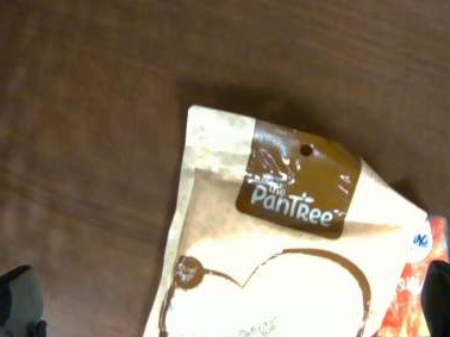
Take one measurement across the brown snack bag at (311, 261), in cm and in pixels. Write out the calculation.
Real size: about 15.2 cm
Endpoints: (168, 233), (398, 278)
Size in pixels = sqrt((398 - 168)^2 + (278 - 233)^2) = 234 px
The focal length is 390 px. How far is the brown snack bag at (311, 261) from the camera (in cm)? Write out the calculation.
Distance = focal length * real size / size in pixels = 390 * 15.2 / 234 = 25.3 cm
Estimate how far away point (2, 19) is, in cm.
28.0
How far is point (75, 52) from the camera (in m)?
0.278
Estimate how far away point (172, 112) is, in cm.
27.5
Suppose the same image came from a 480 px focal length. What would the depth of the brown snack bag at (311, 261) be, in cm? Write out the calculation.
Distance = focal length * real size / size in pixels = 480 * 15.2 / 234 = 31.2 cm
